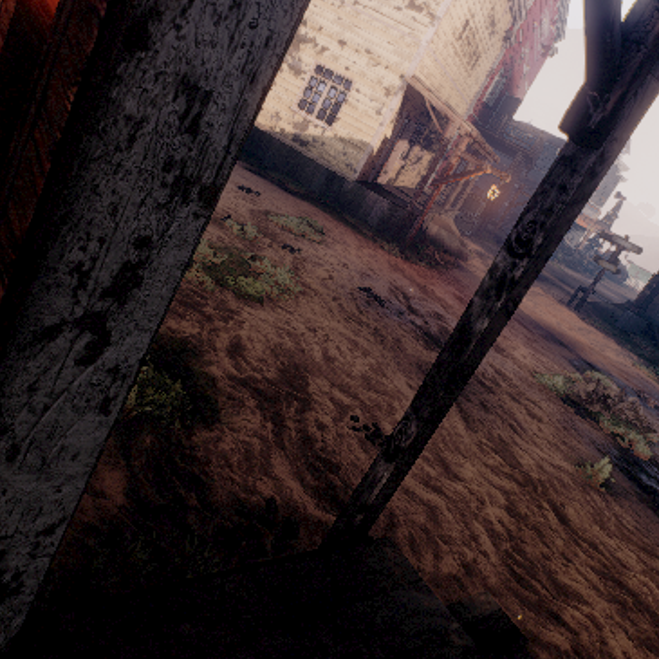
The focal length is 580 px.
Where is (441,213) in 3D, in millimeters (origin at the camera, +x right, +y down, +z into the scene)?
(4050, -4220, 20623)

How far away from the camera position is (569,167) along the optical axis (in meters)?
2.20

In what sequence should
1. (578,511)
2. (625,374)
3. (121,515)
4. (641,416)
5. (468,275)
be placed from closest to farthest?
(121,515) < (578,511) < (641,416) < (625,374) < (468,275)

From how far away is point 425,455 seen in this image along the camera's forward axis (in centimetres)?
614

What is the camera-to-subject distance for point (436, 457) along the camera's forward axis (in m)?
6.23

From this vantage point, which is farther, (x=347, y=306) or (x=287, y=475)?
(x=347, y=306)

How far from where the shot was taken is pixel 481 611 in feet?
9.65

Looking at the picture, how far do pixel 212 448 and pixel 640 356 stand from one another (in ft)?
64.1

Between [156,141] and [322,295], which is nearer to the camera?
[156,141]

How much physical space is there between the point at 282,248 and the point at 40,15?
9.41m

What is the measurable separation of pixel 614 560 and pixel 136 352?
6.52 metres

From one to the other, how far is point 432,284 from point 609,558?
8567 mm

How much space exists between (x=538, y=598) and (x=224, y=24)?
5247mm

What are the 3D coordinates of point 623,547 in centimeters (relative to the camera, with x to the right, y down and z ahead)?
(322, 236, 650)

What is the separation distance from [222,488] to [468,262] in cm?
1710

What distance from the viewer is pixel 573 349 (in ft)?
50.7

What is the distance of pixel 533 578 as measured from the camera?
5.19m

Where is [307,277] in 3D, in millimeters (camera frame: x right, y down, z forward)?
(-364, -905, 9694)

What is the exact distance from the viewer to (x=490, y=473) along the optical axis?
6482 millimetres

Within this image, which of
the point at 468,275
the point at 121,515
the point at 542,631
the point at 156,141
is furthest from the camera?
the point at 468,275

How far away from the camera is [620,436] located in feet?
33.5

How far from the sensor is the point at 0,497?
3.79 feet
